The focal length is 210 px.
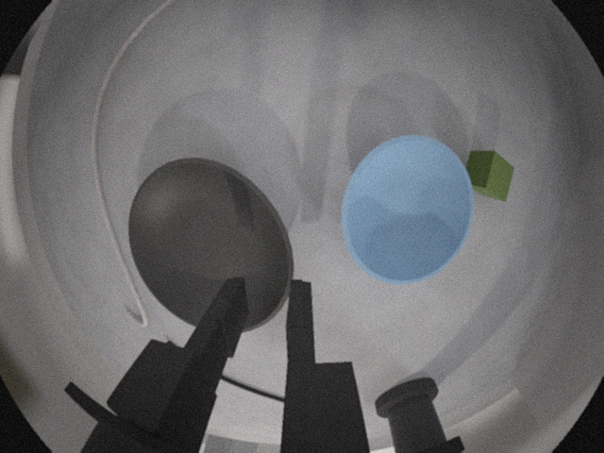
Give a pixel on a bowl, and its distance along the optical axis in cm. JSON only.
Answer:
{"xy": [209, 240], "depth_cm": 13.7}

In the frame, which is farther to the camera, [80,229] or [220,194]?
[80,229]

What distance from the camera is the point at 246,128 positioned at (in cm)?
11.9

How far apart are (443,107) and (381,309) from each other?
16.1 centimetres

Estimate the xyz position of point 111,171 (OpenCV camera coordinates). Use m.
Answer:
(-0.170, -0.049, 0.128)

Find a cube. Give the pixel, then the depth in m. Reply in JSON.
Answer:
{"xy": [490, 174], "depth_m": 0.092}

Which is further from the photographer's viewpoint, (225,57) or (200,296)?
(200,296)

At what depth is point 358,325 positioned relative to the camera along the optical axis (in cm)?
15.8

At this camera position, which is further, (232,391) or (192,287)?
(232,391)

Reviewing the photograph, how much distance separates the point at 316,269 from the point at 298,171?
0.067 metres

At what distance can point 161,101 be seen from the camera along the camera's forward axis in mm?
112

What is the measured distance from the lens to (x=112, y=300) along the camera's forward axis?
0.173 meters

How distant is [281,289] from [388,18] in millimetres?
206

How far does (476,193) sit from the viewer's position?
0.399 ft

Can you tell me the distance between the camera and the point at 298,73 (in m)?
0.107

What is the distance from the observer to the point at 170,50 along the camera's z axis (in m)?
0.099

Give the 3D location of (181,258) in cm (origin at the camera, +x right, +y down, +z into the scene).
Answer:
(-9.3, 2.4, 14.2)

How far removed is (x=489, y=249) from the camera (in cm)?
13.4

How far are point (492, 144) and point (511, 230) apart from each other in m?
0.085
